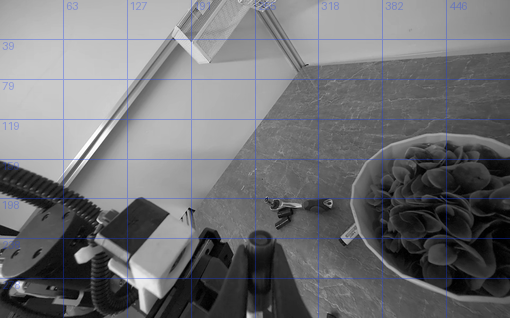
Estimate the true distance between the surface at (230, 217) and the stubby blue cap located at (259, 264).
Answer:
In the real scene, the surface at (230, 217) and the stubby blue cap located at (259, 264) are separated by 482 mm, point to point.
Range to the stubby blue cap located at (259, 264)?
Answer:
In this image, the depth of the stubby blue cap located at (259, 264) is roughly 80 mm.
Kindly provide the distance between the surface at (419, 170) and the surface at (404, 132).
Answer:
The surface at (419, 170) and the surface at (404, 132) sit about 184 mm from each other.
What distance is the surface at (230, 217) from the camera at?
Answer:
The camera is separated from the surface at (230, 217) by 536 mm.
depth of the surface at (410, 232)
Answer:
Along the camera's viewing axis, the surface at (410, 232) is 169 mm out.
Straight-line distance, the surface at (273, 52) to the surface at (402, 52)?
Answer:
The vector from the surface at (273, 52) to the surface at (402, 52) has a length of 414 mm.
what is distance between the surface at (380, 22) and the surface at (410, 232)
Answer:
The real-world distance between the surface at (380, 22) and the surface at (410, 232) is approximately 447 mm.
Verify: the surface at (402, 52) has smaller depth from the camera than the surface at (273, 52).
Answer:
Yes.
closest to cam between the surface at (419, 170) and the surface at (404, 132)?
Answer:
Of the surface at (419, 170) and the surface at (404, 132), the shallower in depth is the surface at (419, 170).
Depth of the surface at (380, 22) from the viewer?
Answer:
In this image, the depth of the surface at (380, 22) is roughly 409 mm.
